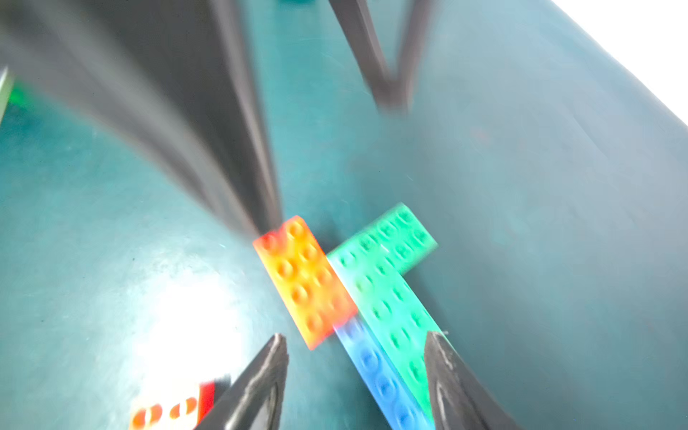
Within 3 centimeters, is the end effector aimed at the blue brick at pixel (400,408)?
no
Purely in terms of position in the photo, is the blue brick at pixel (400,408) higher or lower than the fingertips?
lower
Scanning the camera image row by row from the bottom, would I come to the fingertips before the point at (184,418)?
no
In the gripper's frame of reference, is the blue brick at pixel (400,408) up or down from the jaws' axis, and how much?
down: 5.4 centimeters
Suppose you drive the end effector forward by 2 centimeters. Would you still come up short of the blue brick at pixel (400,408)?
no
